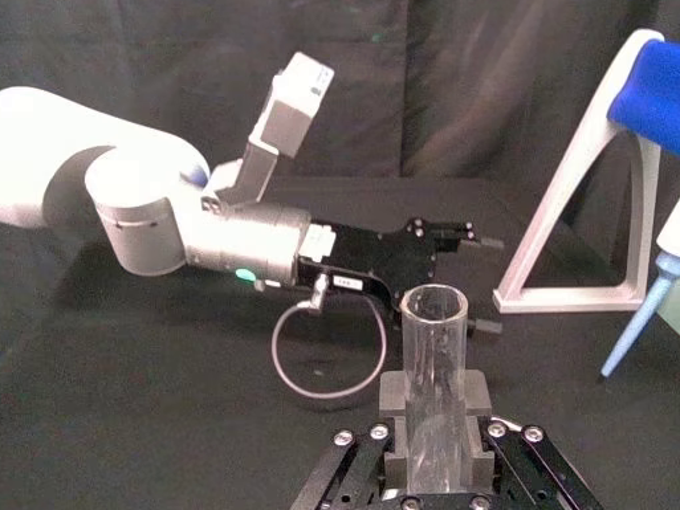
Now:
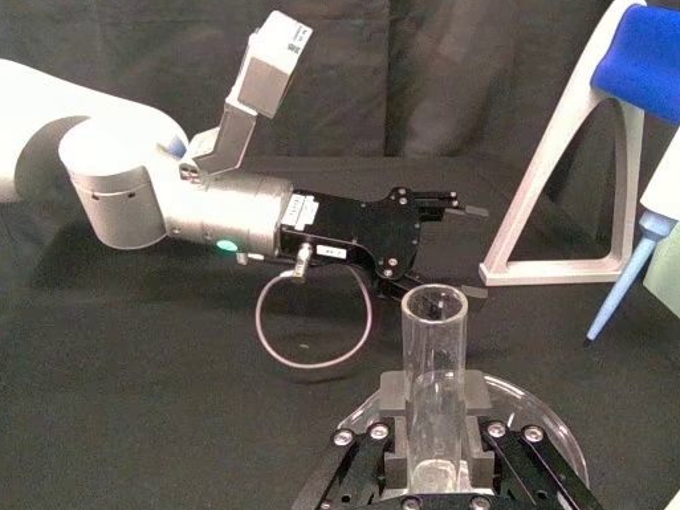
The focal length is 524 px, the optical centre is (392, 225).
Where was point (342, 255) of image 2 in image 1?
[358, 286]
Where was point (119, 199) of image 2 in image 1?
[142, 228]
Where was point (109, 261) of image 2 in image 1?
[129, 281]
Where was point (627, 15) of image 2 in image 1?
[644, 50]
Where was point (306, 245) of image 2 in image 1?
[323, 276]
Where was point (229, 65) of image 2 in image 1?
[249, 85]
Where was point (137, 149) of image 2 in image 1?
[160, 179]
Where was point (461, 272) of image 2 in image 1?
[475, 299]
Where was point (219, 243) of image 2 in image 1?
[238, 271]
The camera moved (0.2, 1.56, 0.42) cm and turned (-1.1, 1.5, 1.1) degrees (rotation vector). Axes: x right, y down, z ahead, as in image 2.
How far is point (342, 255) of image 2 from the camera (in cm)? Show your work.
In image 1: (358, 286)
Lens distortion: small
Without the rotation = (358, 286) rotated by (1.1, -1.5, -1.1) degrees = (345, 277)
Shift in y = 277 - 255 = 22 px
Pixels from centre = 277 - 225 = 52 px
Depth = (focal length · move down - pixels from centre · move ahead) / shift = (524 · 1.56 - 52 · 0.42) / 22 = (817.44 - 21.84) / 22 = 795.6 / 22 = 36.2 cm
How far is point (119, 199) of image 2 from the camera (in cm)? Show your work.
In image 1: (142, 228)
Lens distortion: small
Without the rotation = (142, 228) rotated by (1.1, -1.5, -1.1) degrees = (125, 223)
Shift in y = 223 - 199 = 24 px
Pixels from centre = 223 - 225 = -2 px
Depth = (focal length · move down - pixels from centre · move ahead) / shift = (524 · 1.56 - (-2) · 0.42) / 24 = (817.44 - (-0.84)) / 24 = 818.28 / 24 = 34.1 cm
